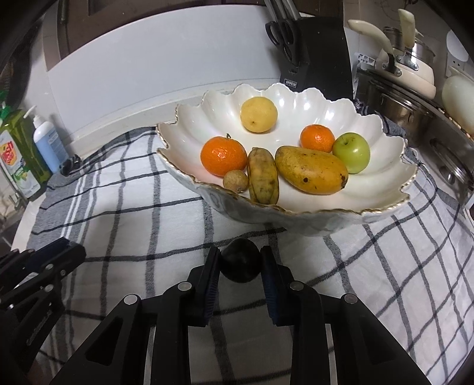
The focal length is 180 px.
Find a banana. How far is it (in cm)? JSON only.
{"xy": [264, 189], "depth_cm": 15.1}
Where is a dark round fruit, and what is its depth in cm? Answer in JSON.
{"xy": [240, 259], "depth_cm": 10.8}
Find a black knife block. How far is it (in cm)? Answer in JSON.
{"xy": [323, 68], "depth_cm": 23.3}
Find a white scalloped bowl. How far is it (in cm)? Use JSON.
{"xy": [372, 194], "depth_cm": 14.7}
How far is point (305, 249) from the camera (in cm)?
14.7
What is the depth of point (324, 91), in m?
0.27
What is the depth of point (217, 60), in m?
0.29
